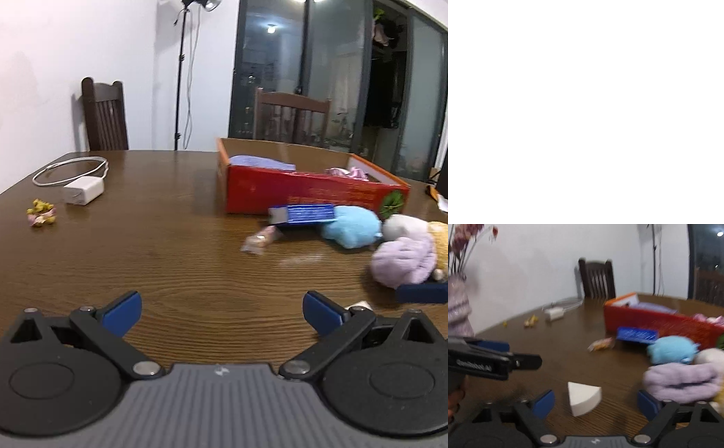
<question>Which is closer to the camera if you compare the spot at (631,281) and the white wedge at pixel (584,398)?</question>
<answer>the white wedge at pixel (584,398)</answer>
<question>From the camera, how far is the spot at (562,435)?</question>
<answer>5.8 inches</answer>
<question>What's the camera's distance to the spot at (654,439)?</question>
<answer>1.9 inches</answer>
<question>What's the depth of the spot at (575,314) in this frame?</question>
<answer>22.8 inches</answer>
<question>Tell me the distance from the camera to the spot at (590,404).</question>
<answer>6.8 inches</answer>
<question>Between the spot at (627,352) and the spot at (591,236), how much farther out is the latter?</question>
<answer>26.8 inches</answer>
<question>How long would a straight line from the spot at (591,236) to the white wedge at pixel (584,398) be?</question>
<answer>44.2 inches</answer>
